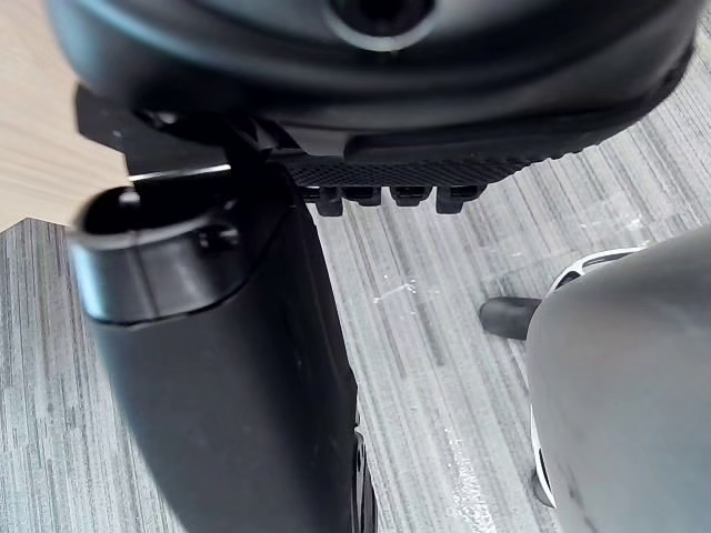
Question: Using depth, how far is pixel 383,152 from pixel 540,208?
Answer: 57.9 centimeters

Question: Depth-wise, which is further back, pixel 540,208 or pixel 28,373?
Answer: pixel 28,373

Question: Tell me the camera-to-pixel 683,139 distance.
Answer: 51.1 centimeters

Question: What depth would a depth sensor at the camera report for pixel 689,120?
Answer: 51.1 centimeters

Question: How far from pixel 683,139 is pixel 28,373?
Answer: 148.3 centimeters

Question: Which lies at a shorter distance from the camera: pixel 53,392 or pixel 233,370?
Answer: pixel 233,370

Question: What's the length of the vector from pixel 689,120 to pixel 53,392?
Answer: 141.0 centimeters

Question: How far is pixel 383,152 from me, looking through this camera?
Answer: 6.3 centimeters

